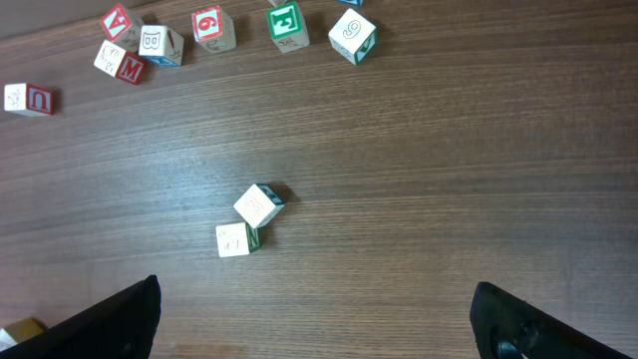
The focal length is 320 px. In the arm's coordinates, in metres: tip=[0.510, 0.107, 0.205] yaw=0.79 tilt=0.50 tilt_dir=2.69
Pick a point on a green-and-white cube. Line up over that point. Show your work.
Green-and-white cube: at (237, 237)
Where the gripper would land: (356, 226)
Error right in the image ≈ -0.107 m
Error up in the image ≈ -0.010 m
Image right, in the arm's axes = (cos(yaw), sin(yaw)) = (cos(0.79), sin(0.79)) = (0.704, 0.710)
Image up, in the arm's axes = (-sin(yaw), cos(yaw)) = (-0.710, 0.704)
Move = error right × image right + error up × image up = -0.107 × (0.704, 0.710) + (-0.010) × (-0.710, 0.704) = (-0.068, -0.083) m
Target = tip + move = (0.510, 0.107) + (-0.068, -0.083) = (0.442, 0.024) m
Length of the move = √((-0.068)² + (-0.083)²) = 0.107 m
Lined up before moving (within 0.02 m)? 0.107 ≥ 0.02, so no
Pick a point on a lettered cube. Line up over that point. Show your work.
Lettered cube: at (286, 23)
Where the gripper would land: (356, 226)
Error right in the image ≈ -0.061 m
Error up in the image ≈ 0.185 m
Image right, in the arm's axes = (cos(yaw), sin(yaw)) = (cos(0.79), sin(0.79)) = (0.704, 0.710)
Image up, in the arm's axes = (-sin(yaw), cos(yaw)) = (-0.710, 0.704)
Move = error right × image right + error up × image up = -0.061 × (0.704, 0.710) + 0.185 × (-0.710, 0.704) = (-0.174, 0.087) m
Target = tip + move = (0.510, 0.107) + (-0.174, 0.087) = (0.336, 0.194) m
Length of the move = √((-0.174)² + 0.087²) = 0.195 m
Lined up before moving (within 0.02 m)? 0.195 ≥ 0.02, so no
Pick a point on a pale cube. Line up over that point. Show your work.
Pale cube: at (213, 25)
Where the gripper would land: (356, 226)
Error right in the image ≈ -0.133 m
Error up in the image ≈ 0.190 m
Image right, in the arm's axes = (cos(yaw), sin(yaw)) = (cos(0.79), sin(0.79)) = (0.704, 0.710)
Image up, in the arm's axes = (-sin(yaw), cos(yaw)) = (-0.710, 0.704)
Move = error right × image right + error up × image up = -0.133 × (0.704, 0.710) + 0.190 × (-0.710, 0.704) = (-0.229, 0.039) m
Target = tip + move = (0.510, 0.107) + (-0.229, 0.039) = (0.281, 0.146) m
Length of the move = √((-0.229)² + 0.039²) = 0.232 m
Lined up before moving (within 0.02 m)? 0.232 ≥ 0.02, so no
